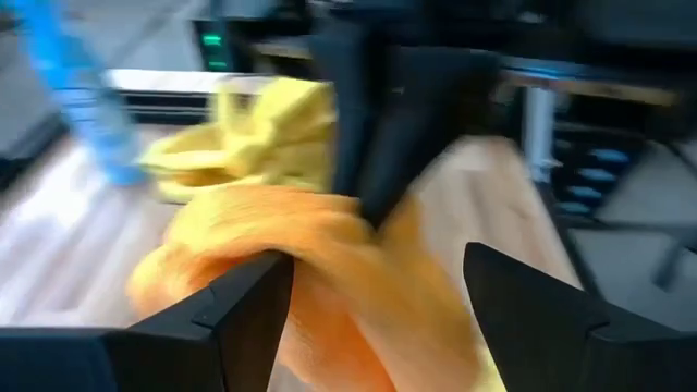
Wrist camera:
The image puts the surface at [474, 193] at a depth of 50 centimetres.
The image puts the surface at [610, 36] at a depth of 10 centimetres.
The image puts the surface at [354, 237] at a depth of 12 centimetres.
